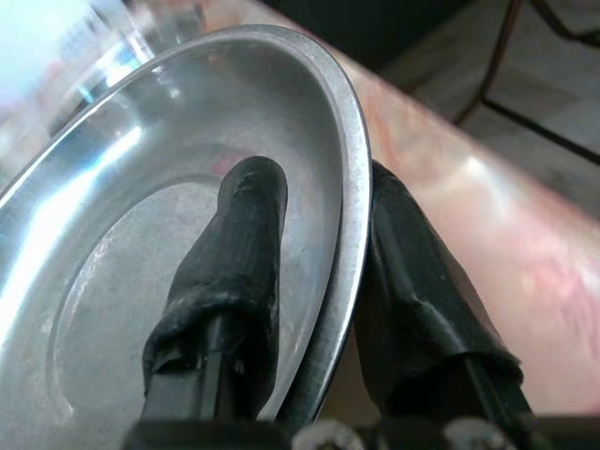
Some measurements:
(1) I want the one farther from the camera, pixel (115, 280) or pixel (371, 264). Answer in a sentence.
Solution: Of pixel (115, 280) and pixel (371, 264), the more remote from the camera is pixel (115, 280).
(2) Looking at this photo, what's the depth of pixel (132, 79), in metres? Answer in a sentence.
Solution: By my estimate, pixel (132, 79) is 0.180 meters from the camera.
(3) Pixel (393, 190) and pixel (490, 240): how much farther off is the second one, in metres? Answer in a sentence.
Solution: From the camera, pixel (490, 240) is more distant than pixel (393, 190) by 0.026 meters.
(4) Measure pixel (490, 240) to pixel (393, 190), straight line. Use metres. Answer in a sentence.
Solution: The distance of pixel (490, 240) from pixel (393, 190) is about 0.045 meters.
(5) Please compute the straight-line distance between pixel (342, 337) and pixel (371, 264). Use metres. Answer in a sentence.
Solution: The Euclidean distance from pixel (342, 337) to pixel (371, 264) measures 0.013 meters.
